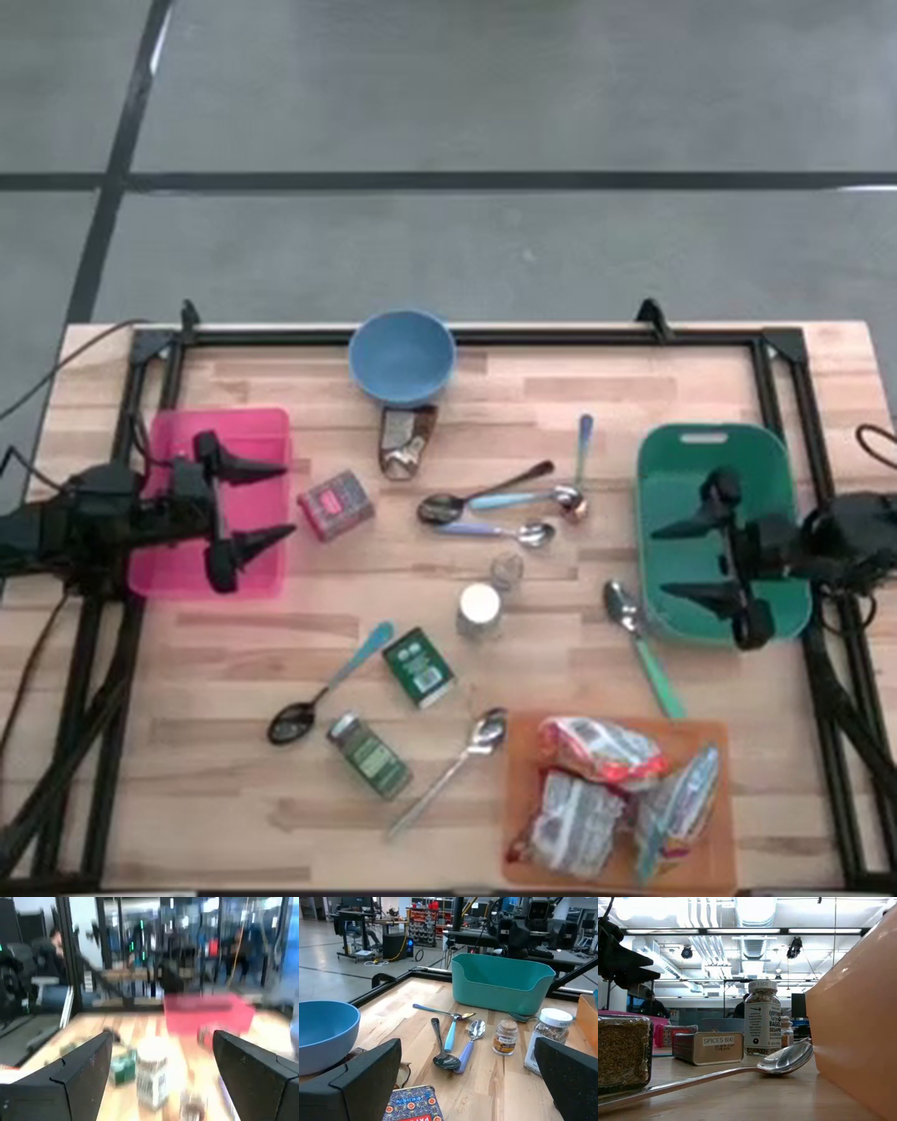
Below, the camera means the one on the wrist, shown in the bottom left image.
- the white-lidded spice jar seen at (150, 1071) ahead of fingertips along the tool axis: 154 millimetres
